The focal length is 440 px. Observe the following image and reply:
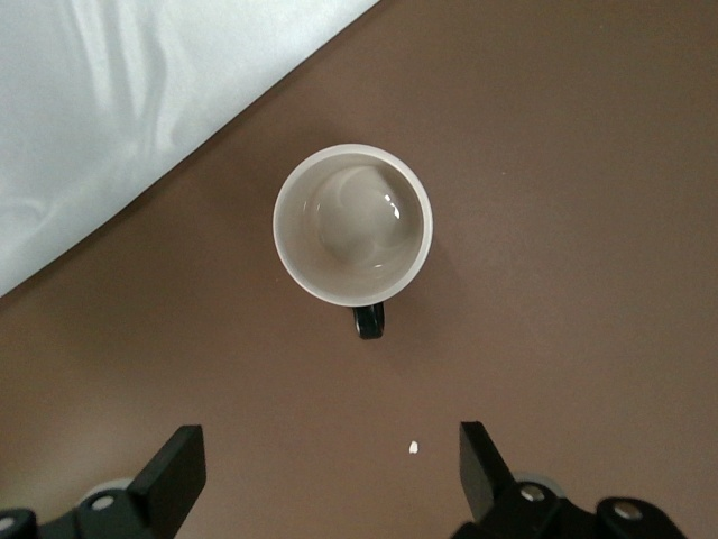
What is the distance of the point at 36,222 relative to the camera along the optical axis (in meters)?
0.362

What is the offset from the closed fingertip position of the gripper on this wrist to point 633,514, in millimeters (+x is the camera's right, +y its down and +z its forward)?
(69, -7, -71)

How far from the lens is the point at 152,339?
372 millimetres

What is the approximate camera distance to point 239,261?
355 millimetres

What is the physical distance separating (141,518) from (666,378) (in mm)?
376

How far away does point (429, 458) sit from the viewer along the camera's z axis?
0.366 metres

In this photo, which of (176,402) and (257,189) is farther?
(176,402)

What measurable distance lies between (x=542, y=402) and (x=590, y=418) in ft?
0.133

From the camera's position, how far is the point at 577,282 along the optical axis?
332mm

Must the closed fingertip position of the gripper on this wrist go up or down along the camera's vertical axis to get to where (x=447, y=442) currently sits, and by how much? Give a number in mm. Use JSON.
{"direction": "down", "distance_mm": 84}

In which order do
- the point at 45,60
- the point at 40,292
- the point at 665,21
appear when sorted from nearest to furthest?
the point at 665,21 → the point at 45,60 → the point at 40,292

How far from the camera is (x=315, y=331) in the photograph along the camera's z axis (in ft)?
1.175

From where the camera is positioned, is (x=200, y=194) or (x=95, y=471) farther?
(x=95, y=471)

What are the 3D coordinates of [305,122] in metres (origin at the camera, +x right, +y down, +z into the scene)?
(-0.043, -0.114, 0.334)

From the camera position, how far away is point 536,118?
31.7 cm

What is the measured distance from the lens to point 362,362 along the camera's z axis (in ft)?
1.175

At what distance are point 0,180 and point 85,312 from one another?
5.09 inches

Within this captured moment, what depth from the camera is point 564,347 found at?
34.1 cm

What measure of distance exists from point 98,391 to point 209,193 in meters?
0.207

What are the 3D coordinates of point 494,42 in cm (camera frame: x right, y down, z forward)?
(9.6, -16.6, 31.2)

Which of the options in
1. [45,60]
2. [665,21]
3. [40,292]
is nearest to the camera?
[665,21]

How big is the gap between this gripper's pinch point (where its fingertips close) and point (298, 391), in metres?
0.212

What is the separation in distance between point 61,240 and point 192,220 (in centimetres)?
11.6

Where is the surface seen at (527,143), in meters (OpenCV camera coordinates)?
(0.123, -0.095, 0.321)

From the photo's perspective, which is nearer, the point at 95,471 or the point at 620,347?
the point at 620,347

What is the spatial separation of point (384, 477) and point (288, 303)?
171mm

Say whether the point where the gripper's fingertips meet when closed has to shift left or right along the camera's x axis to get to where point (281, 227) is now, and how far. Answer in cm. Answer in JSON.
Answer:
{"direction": "left", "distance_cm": 3.8}
